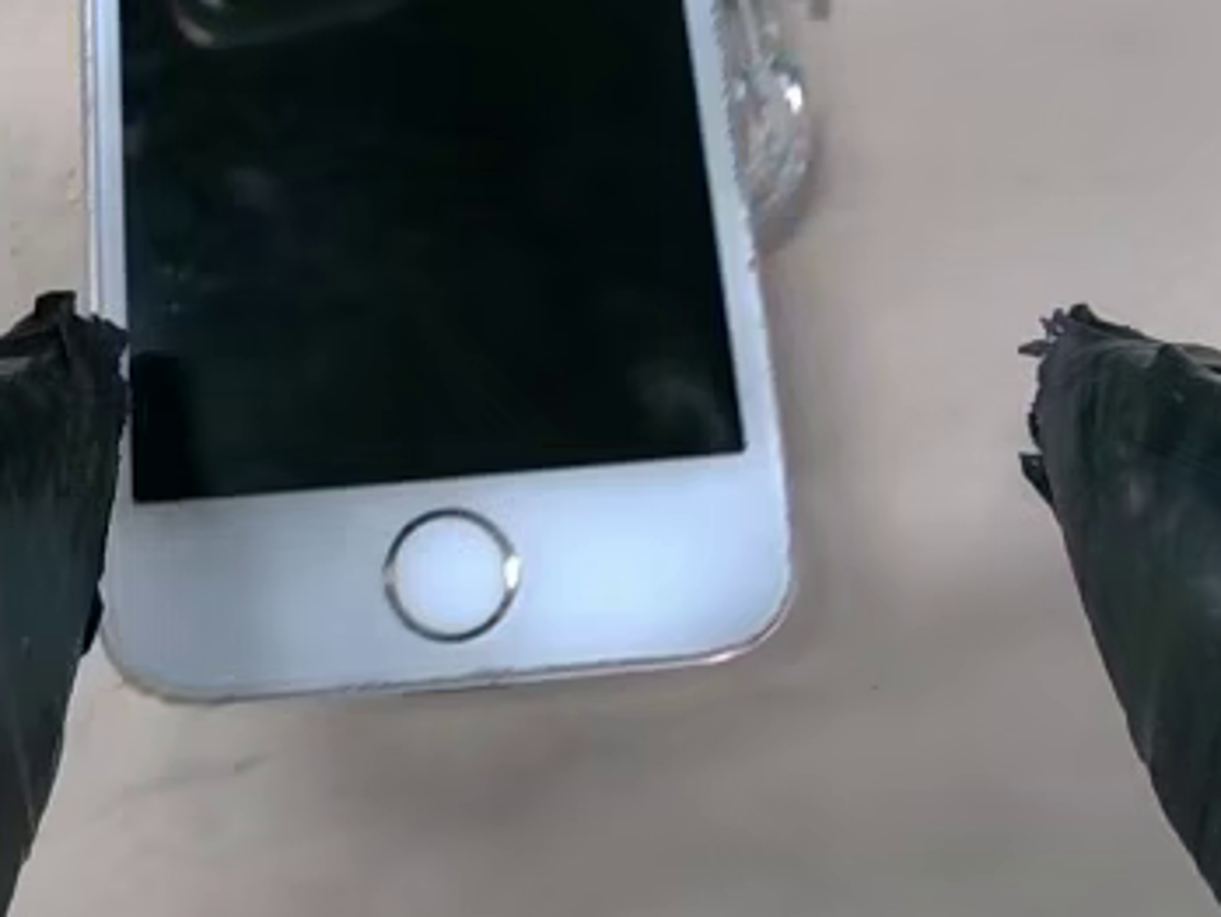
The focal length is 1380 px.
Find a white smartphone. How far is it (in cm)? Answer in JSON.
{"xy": [425, 246], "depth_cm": 12.2}
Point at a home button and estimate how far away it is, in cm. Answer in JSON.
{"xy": [453, 568], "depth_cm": 11.6}
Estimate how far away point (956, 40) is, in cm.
13.4
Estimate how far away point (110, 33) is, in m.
0.13
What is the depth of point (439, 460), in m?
0.12
